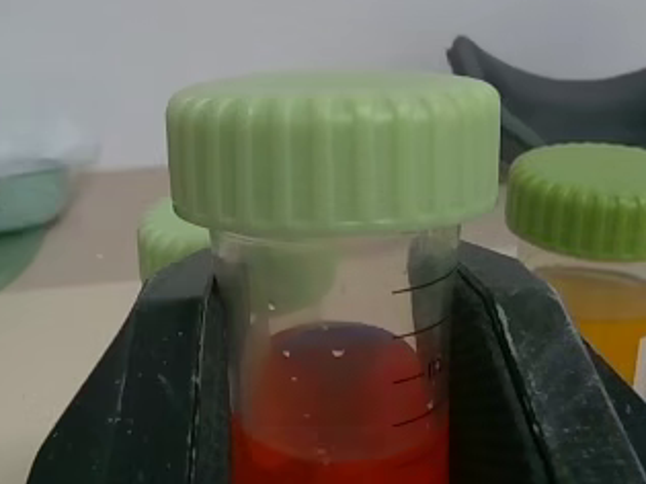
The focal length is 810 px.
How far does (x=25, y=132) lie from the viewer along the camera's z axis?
53.1 centimetres

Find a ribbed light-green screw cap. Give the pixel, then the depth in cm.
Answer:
[335,156], 7.0 cm

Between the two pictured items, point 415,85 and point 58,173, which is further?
point 58,173

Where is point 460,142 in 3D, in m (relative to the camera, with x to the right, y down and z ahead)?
(0.012, -0.009, 0.073)

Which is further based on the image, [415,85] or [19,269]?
[19,269]

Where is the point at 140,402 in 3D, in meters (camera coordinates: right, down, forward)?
(-0.015, 0.013, 0.066)

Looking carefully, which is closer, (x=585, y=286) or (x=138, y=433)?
(x=138, y=433)

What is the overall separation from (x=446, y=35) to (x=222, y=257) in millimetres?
516

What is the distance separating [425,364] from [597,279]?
7.4cm

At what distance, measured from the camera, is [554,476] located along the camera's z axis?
6.1cm

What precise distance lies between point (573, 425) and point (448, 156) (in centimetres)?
2.4

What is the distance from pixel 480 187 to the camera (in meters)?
0.076

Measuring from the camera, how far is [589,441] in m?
0.063

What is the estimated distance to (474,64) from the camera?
51.7cm

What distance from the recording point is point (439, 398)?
86 millimetres

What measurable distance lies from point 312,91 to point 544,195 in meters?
0.083

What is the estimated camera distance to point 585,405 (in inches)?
2.62

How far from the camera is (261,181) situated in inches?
2.84
